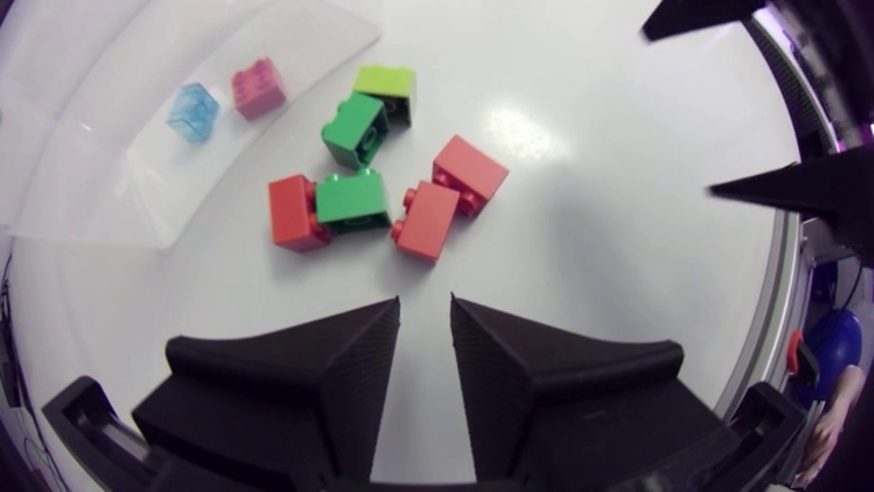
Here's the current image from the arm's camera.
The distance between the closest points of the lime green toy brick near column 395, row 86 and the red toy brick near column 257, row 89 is 55 millimetres.
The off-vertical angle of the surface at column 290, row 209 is 89 degrees.
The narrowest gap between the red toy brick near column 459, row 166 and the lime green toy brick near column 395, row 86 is 33 millimetres.
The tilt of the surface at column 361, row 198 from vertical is 90 degrees.
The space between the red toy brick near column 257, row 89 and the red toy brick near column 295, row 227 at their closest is 69 millimetres.
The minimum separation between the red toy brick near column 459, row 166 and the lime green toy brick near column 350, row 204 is 23 millimetres.
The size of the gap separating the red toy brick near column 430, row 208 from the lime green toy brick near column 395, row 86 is 48 millimetres.
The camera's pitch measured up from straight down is 9 degrees.
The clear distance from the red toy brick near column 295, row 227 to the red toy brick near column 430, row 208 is 33 millimetres.
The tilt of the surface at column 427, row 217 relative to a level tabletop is 2 degrees.
